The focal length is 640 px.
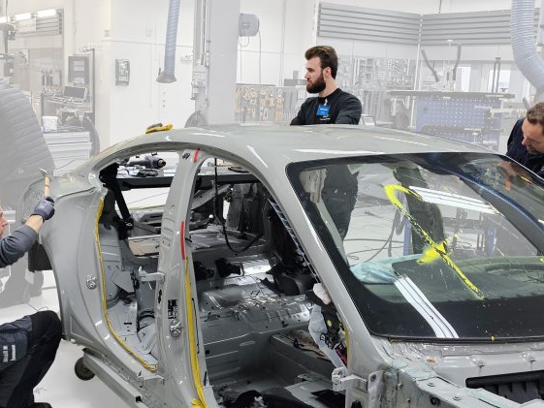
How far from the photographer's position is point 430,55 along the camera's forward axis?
35.6 ft

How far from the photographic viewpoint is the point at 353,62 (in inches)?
367

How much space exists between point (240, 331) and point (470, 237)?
1.23 metres

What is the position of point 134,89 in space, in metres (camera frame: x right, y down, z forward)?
(-2.23, -1.85, 10.18)

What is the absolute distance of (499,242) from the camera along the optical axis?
2281mm

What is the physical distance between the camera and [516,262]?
218cm

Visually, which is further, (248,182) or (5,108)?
(5,108)

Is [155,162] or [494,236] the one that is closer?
[494,236]

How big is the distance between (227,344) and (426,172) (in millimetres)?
1243

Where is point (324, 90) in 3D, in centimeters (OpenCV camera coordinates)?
(33, -72, 407)

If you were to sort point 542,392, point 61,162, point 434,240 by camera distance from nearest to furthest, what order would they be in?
point 542,392 < point 434,240 < point 61,162

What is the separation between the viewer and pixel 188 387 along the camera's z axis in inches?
95.3

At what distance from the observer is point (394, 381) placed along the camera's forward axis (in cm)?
167

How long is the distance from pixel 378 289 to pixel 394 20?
902cm

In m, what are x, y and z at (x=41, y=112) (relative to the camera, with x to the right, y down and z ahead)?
(-3.26, -1.29, 8.82)

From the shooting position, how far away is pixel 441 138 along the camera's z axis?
2.85 m

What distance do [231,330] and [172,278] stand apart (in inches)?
27.6

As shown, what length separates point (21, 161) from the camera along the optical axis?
4926mm

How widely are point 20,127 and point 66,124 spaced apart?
353 cm

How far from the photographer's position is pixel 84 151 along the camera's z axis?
601 centimetres

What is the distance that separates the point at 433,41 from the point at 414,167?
891cm

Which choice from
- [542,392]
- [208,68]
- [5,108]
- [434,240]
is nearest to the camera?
[542,392]

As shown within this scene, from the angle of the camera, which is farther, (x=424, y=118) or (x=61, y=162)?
(x=424, y=118)
